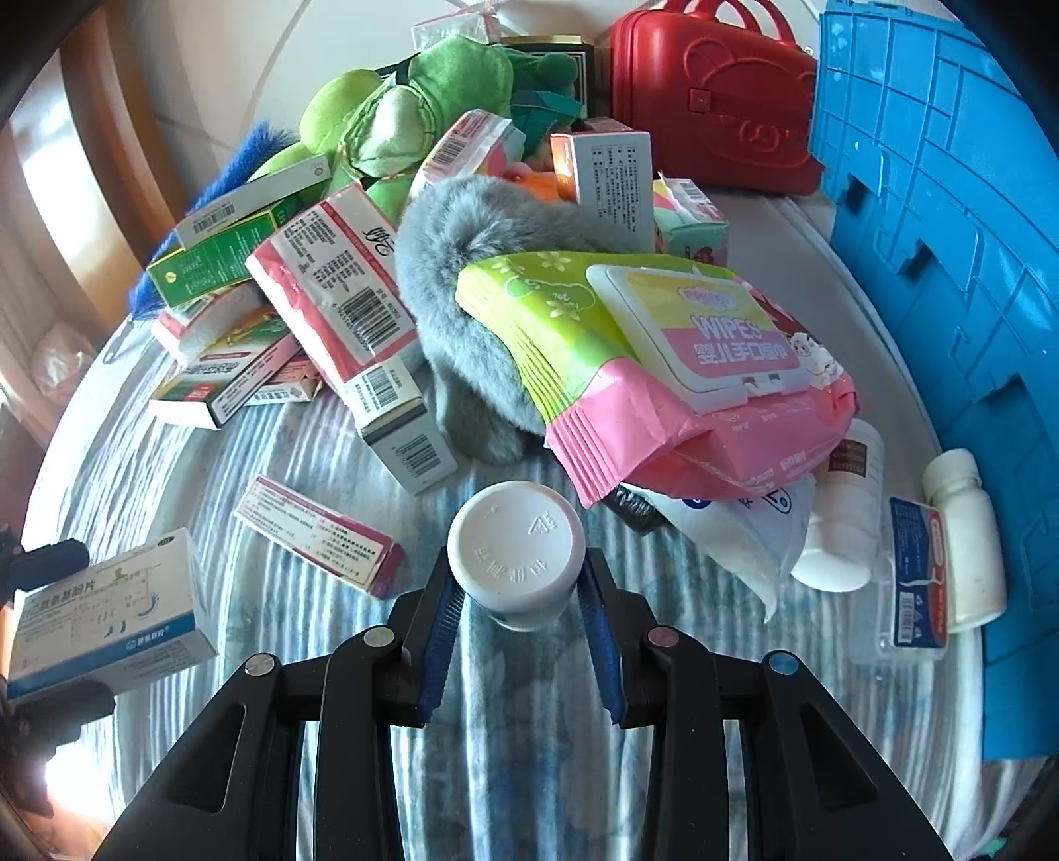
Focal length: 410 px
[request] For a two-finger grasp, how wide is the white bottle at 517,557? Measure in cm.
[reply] Roughly 3.5 centimetres.
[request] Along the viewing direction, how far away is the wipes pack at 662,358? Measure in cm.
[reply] Roughly 10.9 centimetres.
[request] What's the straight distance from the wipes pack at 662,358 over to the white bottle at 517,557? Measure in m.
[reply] Roughly 0.067 metres.
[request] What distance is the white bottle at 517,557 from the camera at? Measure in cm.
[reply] Roughly 9.5 centimetres.
